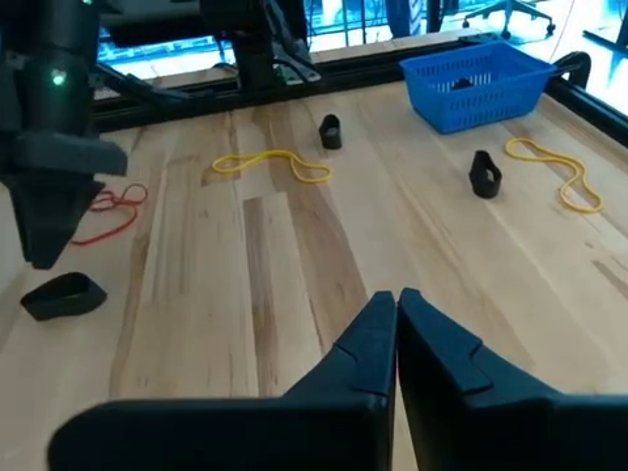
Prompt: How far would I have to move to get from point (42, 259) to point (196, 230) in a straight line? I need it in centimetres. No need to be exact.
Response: 12 centimetres

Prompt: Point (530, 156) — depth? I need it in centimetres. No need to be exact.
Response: 43 centimetres

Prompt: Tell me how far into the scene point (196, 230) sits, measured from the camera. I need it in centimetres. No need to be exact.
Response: 41 centimetres

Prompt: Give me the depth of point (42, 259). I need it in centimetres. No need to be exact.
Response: 33 centimetres

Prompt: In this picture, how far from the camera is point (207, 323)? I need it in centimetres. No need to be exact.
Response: 33 centimetres

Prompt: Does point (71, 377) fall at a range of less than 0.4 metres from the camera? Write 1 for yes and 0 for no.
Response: 1

